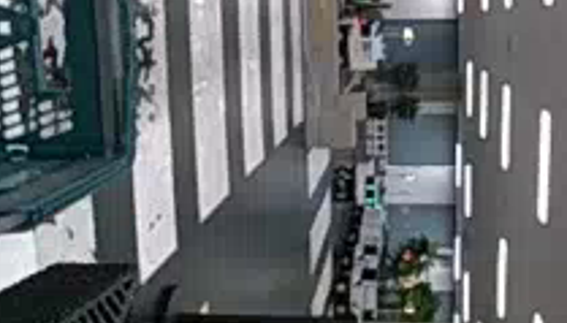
- what is distance of pixel 166,63 to the camera
A rough figure will do. Spell it out.
- two hundred eighty centimetres
- Estimate, in the real 3D scene, the distance from pixel 286,115 to pixel 226,272. A rough figure will do. Spell it out.
- two hundred eleven centimetres
- Tell me how far into the scene pixel 250,232 sits, measured from the camera. A rough figure will do. Spell it out.
- four hundred thirty-eight centimetres
- Give me the direct distance from pixel 166,63 to pixel 155,80. A rough figure will do. Spell it out.
- sixteen centimetres
- What's the camera's distance to pixel 155,80? A rough figure will do. Spell it out.
- two hundred sixty-eight centimetres
- What's the as-the-crow-flies distance from pixel 337,302 to pixel 250,232? A rough figure will do. Spell it out.
- five hundred fourteen centimetres
- How far back from the lens is pixel 226,272? A rough figure will do. Spell it out.
- three hundred eighty-six centimetres
- What's the z-distance of pixel 286,115 from the camera? A rough figure will do. Spell it out.
- five hundred sixty centimetres
